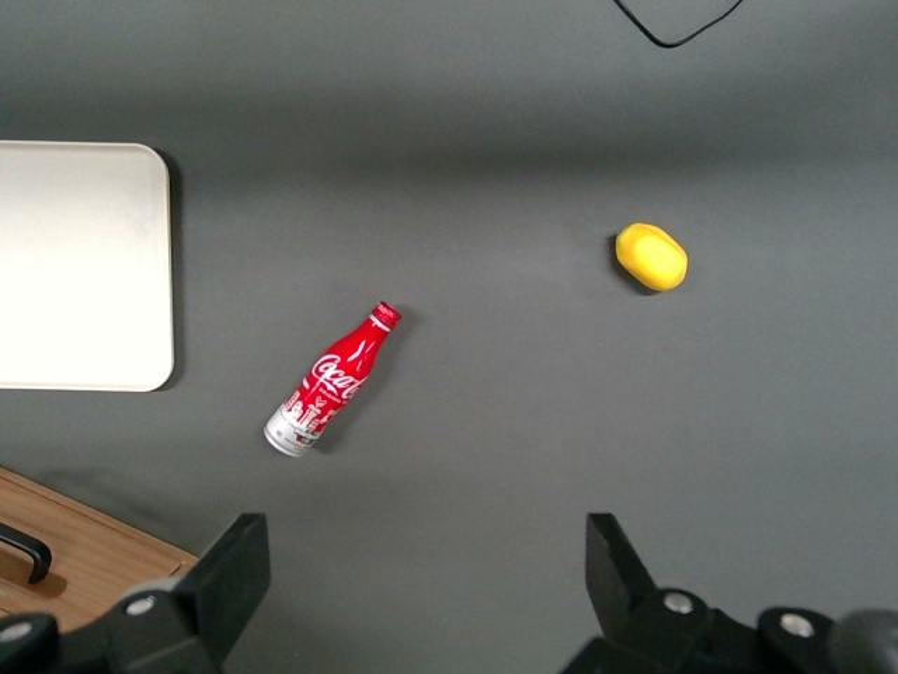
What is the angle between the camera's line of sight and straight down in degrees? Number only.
5
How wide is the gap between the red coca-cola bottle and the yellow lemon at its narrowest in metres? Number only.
0.238
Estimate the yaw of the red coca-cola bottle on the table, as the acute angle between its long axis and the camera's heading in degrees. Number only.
45
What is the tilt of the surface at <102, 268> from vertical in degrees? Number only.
90
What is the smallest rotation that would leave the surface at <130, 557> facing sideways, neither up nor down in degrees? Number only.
1
